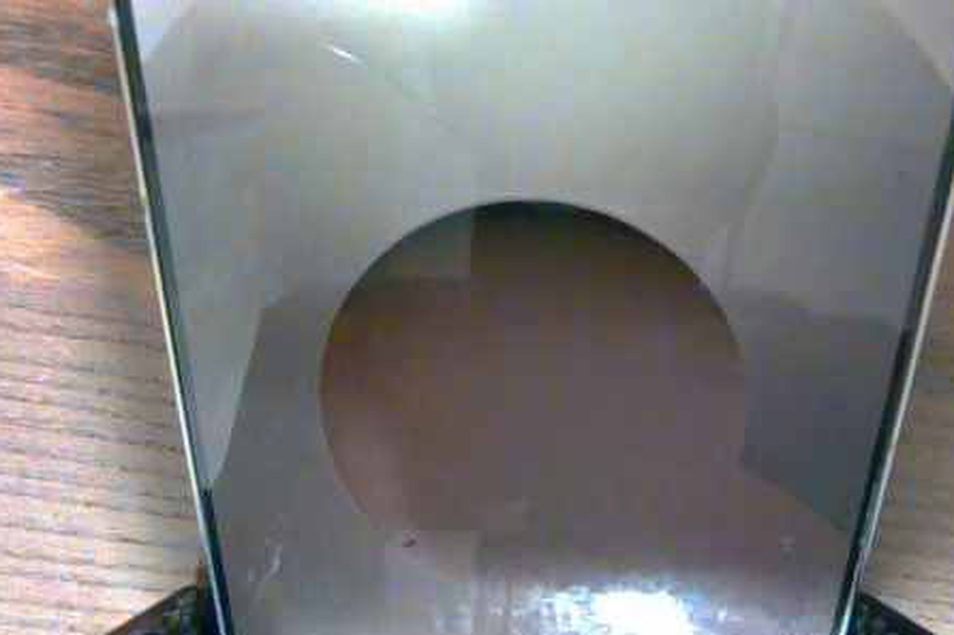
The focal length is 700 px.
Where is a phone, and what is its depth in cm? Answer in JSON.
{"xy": [550, 225], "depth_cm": 6.6}
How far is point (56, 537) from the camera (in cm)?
9.2
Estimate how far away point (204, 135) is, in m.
0.063
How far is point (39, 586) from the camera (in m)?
0.095
